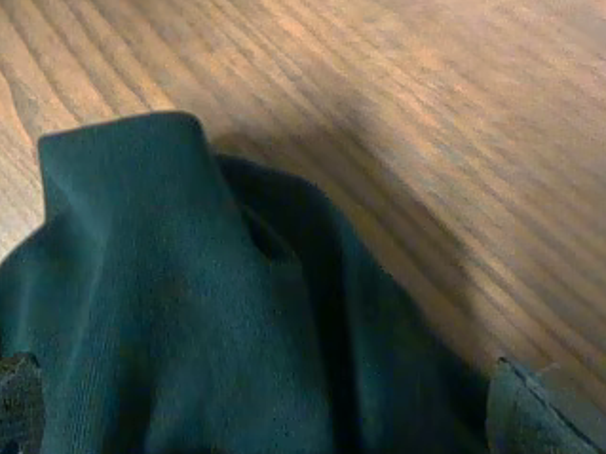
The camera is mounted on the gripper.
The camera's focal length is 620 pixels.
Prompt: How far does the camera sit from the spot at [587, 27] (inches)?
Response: About 8.4 in.

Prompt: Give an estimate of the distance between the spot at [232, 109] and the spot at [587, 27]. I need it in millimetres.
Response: About 128 mm.

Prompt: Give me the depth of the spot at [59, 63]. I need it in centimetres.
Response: About 24.2 cm.

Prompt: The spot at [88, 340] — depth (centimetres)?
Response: About 14.3 cm.

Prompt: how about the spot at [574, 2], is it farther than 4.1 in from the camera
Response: Yes.

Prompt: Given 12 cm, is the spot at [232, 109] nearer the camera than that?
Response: No.

